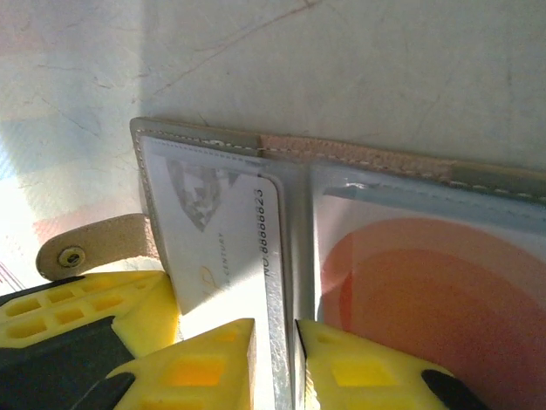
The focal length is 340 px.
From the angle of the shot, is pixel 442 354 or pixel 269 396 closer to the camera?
pixel 442 354

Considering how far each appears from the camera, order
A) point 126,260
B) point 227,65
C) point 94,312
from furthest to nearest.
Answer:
1. point 126,260
2. point 94,312
3. point 227,65

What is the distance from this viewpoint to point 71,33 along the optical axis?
0.131 metres

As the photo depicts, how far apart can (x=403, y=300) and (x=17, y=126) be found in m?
0.247

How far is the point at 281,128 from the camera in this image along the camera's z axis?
0.274 feet

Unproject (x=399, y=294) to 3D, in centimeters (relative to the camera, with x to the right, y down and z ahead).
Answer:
(2.8, 2.0, 7.6)

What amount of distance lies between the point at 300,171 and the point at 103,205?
13.0cm

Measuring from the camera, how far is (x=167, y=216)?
117 mm

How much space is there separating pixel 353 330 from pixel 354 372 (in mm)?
17

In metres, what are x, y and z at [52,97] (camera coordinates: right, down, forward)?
(-0.106, -0.052, 0.163)

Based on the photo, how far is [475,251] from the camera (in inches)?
2.54

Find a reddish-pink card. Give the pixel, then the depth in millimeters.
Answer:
(432, 320), 74 millimeters

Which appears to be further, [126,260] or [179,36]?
[126,260]

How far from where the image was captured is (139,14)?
101 millimetres

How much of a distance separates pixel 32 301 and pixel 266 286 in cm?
9.3

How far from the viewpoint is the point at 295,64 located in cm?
7.5

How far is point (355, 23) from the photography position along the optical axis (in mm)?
64

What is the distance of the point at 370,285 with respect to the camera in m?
0.080
